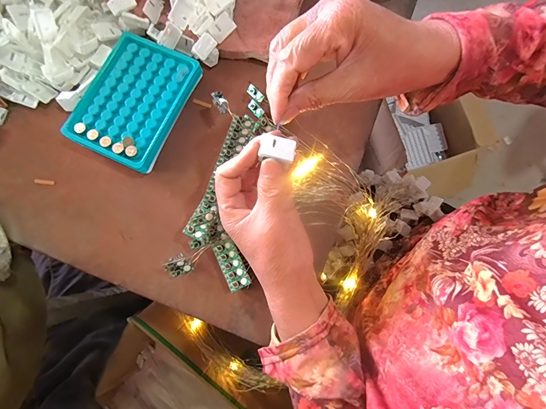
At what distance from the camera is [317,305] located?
0.864ft

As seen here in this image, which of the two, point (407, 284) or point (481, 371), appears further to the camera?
point (407, 284)

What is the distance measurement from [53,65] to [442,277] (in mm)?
432

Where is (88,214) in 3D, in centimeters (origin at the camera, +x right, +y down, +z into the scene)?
(-19.5, 1.0, 32.2)

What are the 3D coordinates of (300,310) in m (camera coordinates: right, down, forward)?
(0.023, 0.088, 0.252)

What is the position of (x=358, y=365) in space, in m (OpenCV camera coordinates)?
(0.071, 0.133, 0.251)

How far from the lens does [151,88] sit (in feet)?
1.062

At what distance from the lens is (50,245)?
1.039ft

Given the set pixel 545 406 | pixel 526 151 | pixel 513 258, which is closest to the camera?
pixel 545 406

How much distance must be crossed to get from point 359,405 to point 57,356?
67.0 cm

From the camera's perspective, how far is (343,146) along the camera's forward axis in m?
0.329

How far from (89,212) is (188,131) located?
13.6 cm

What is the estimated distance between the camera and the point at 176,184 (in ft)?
1.069

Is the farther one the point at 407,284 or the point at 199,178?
the point at 199,178

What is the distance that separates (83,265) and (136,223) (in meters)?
0.067

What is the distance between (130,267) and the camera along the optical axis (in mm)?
310

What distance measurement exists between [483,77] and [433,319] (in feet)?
0.618

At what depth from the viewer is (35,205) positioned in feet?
1.064

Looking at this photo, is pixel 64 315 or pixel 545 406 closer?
pixel 545 406

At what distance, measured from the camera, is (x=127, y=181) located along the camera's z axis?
327 mm

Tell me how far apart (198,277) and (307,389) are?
142 millimetres

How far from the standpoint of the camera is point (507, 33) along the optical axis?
20.9cm

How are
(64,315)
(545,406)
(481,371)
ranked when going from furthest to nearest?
(64,315), (481,371), (545,406)
